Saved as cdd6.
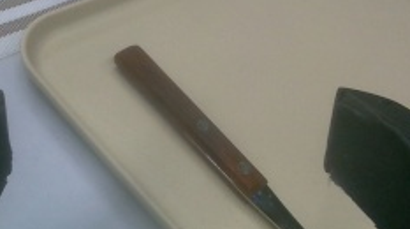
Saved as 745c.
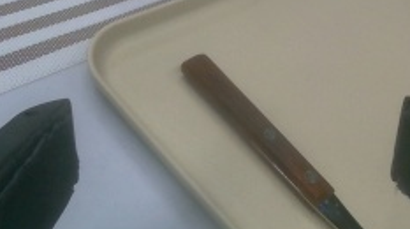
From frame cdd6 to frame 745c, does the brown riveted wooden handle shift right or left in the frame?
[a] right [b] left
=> a
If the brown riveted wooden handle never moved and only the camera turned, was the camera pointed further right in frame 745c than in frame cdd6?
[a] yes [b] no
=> b
